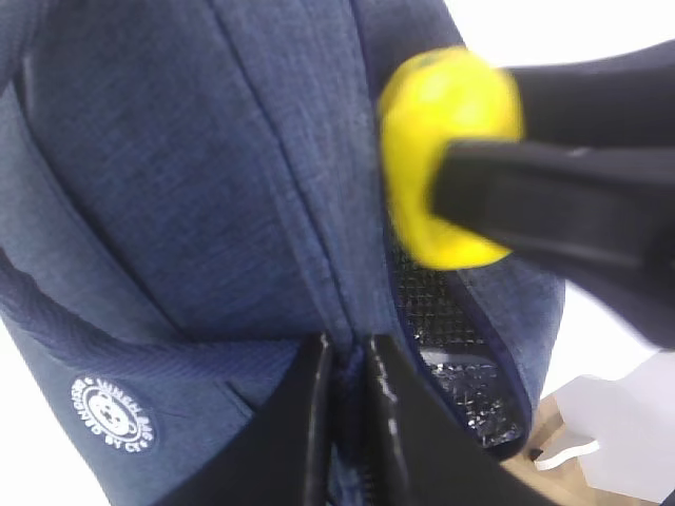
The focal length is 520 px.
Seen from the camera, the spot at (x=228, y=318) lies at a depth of 11.6cm.
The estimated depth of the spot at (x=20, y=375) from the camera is 24.8cm.
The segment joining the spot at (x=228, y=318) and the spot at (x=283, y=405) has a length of 3.5cm.
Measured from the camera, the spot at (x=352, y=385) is 10.4cm away.
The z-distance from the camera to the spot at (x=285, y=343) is 11.4cm.
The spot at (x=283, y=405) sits 8.6cm from the camera.
